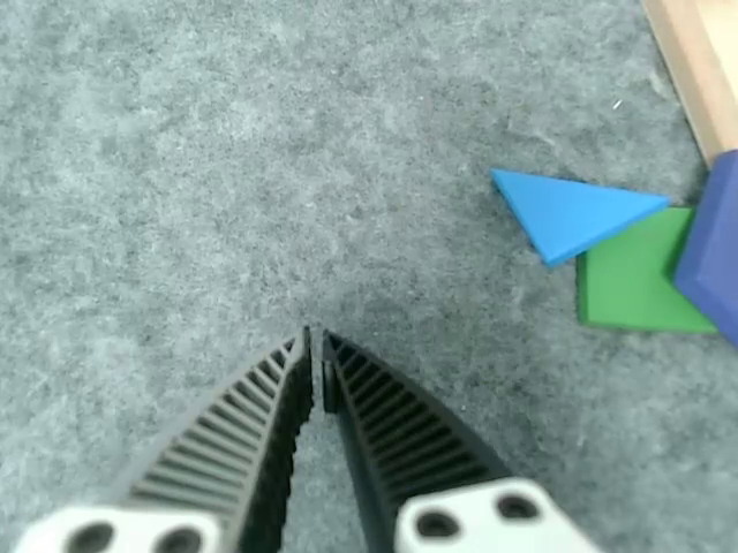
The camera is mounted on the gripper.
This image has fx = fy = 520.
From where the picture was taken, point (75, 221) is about 15 centimeters away.
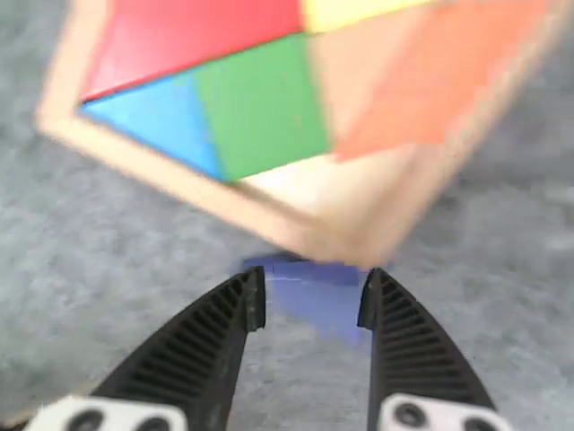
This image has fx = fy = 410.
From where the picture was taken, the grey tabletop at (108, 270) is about 16 centimeters away.
